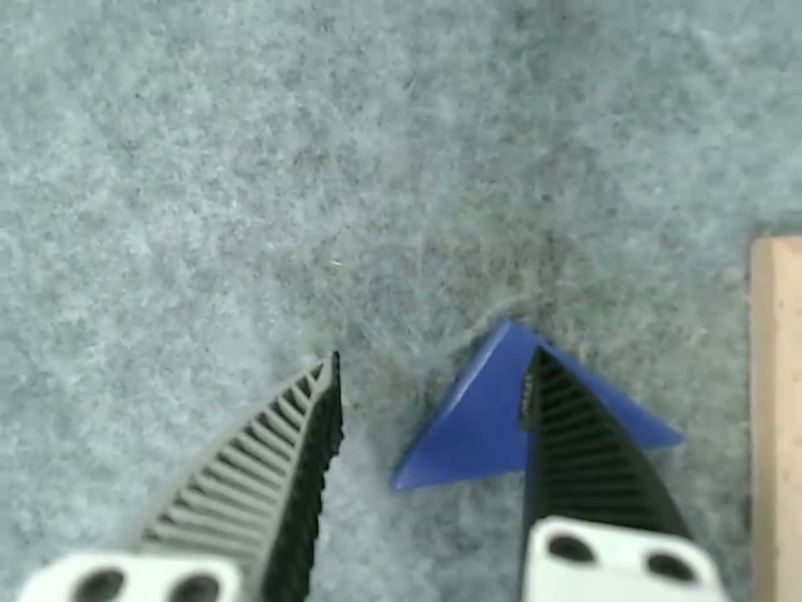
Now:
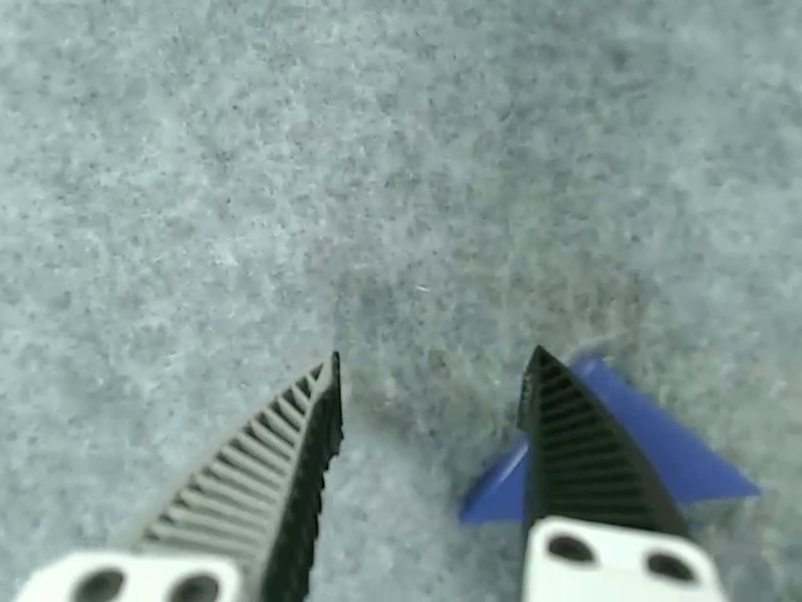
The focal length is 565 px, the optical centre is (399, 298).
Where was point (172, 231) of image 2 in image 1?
[84, 224]
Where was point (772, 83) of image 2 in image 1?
[673, 30]
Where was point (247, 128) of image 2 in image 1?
[151, 116]
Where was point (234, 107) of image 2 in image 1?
[137, 95]
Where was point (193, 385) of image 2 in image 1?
[115, 376]
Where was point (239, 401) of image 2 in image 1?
[163, 388]
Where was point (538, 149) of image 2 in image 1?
[443, 115]
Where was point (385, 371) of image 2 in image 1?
[305, 348]
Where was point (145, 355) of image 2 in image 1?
[67, 349]
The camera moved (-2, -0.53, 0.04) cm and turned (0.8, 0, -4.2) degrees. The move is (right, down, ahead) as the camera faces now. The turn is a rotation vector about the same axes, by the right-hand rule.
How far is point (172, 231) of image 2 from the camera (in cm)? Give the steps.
Match in image 1: (84, 224)
Lens distortion: small
Without the rotation = (84, 224) rotated by (-0.8, 0, 4.2) degrees = (91, 209)
Parallax in x = 91 - 172 = -81 px
Pixels from centre = 91 - 399 = -308 px
Depth = (focal length * move right - pixels from centre * move ahead) / parallax = (565 * (-2) - (-308) * 0.04) / (-81) = (-1130 - (-12.32)) / (-81) = -1117.68 / (-81) = 13.8 cm
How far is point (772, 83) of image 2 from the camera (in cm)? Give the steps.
Match in image 1: (673, 30)
Lens distortion: small
Without the rotation = (673, 30) rotated by (-0.8, 0, 4.2) degrees = (690, 60)
Parallax in x = 690 - 772 = -82 px
Pixels from centre = 690 - 399 = 291 px
Depth = (focal length * move right - pixels from centre * move ahead) / parallax = (565 * (-2) - 291 * 0.04) / (-82) = (-1130 - 11.64) / (-82) = -1141.64 / (-82) = 13.9 cm
